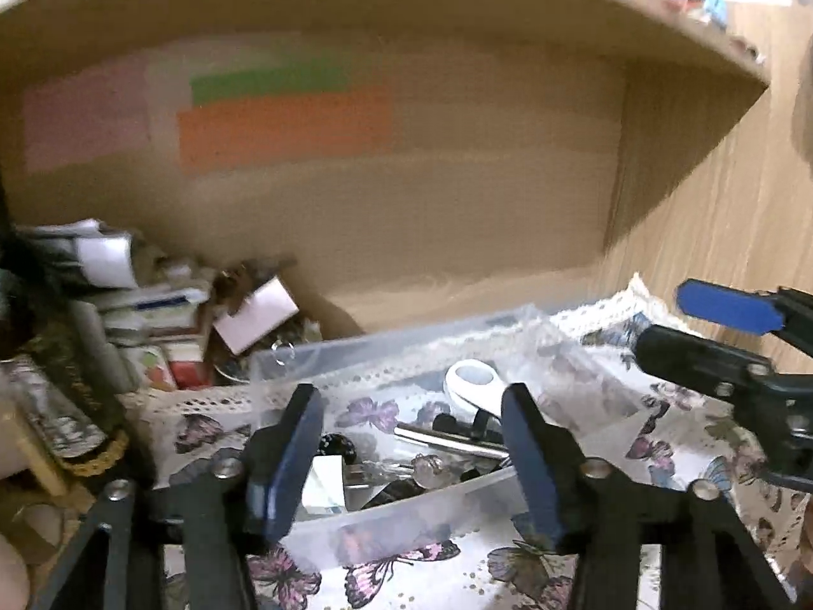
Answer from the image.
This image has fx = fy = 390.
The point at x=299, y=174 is 0.16 m above the work surface.
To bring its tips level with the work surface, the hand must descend 0.16 m.
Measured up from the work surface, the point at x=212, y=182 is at 0.17 m.
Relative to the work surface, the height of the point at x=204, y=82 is 0.26 m.
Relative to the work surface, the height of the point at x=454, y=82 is 0.25 m.
